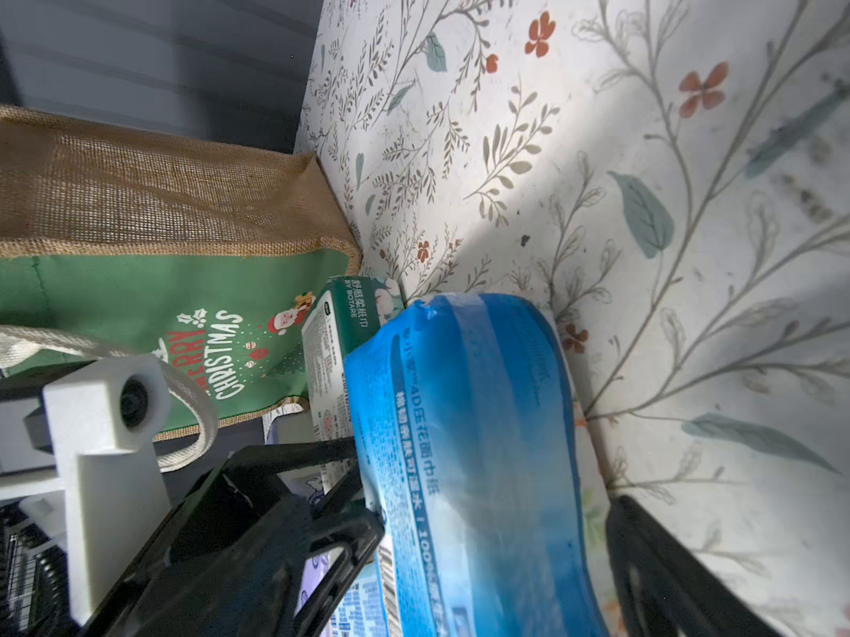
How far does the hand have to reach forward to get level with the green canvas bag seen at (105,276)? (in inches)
6.4in.
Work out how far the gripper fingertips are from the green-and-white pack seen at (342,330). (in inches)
5.9in.
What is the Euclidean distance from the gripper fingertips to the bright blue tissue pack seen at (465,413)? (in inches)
1.0in.
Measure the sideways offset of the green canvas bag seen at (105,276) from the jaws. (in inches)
Left: 9.6in.
